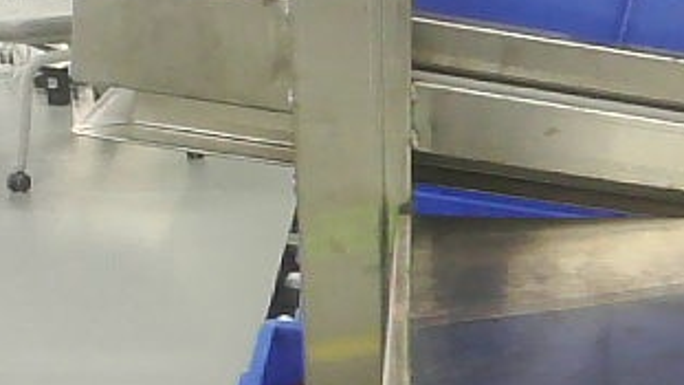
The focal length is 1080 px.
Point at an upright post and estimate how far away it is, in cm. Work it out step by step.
Location: (348, 91)
Endpoints: (295, 94), (410, 94)
Size in the image = 410 − 295 = 115 px
Physical size ≈ 6.1 cm
Distance from the camera = focal length × physical size ÷ size in the image = 1080 × 6.1 ÷ 115 = 57.3 cm
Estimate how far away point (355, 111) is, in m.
0.585
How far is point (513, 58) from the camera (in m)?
0.626
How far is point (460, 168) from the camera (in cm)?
62.5
